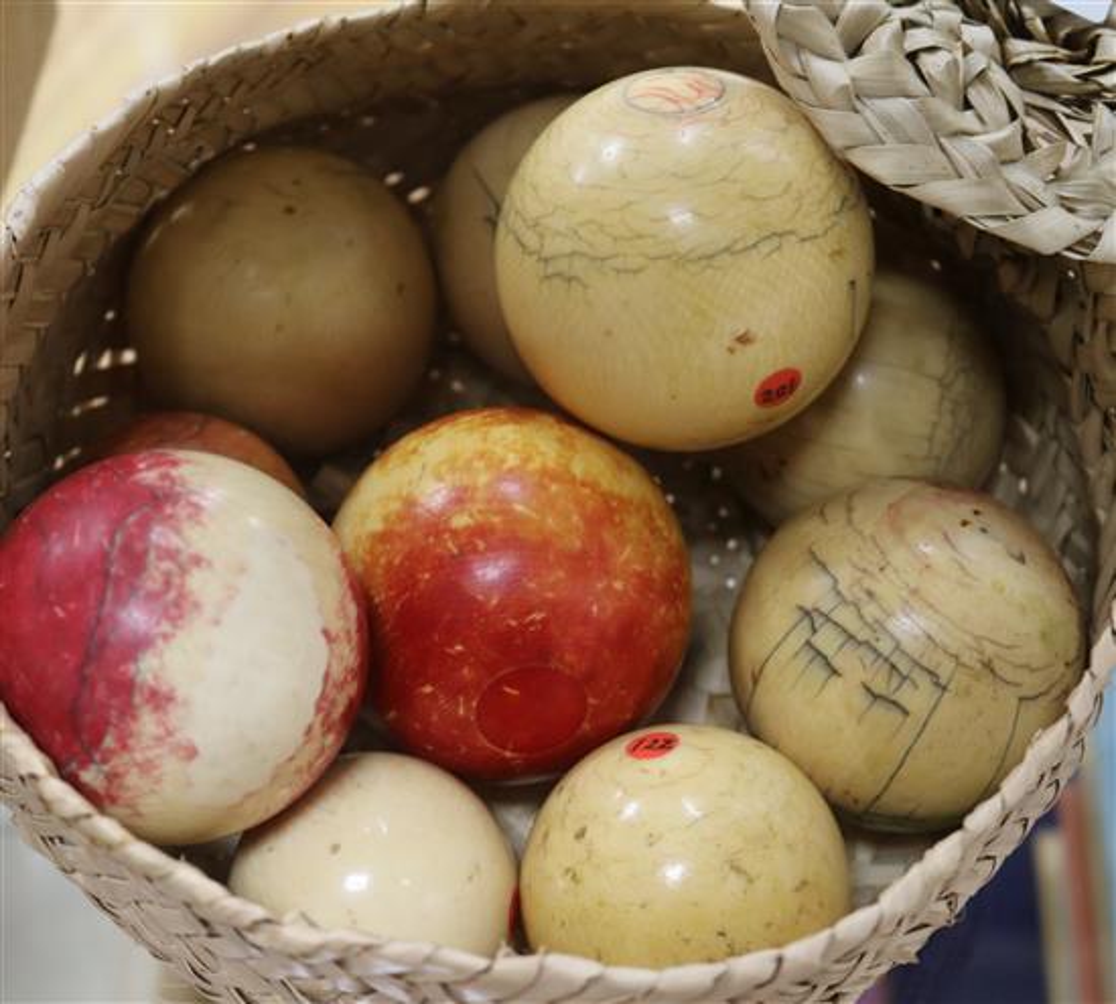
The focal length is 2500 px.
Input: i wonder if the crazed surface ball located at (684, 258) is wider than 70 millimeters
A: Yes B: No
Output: B
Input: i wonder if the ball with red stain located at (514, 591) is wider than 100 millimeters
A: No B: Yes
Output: A
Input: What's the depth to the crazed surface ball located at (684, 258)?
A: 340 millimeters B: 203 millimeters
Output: A
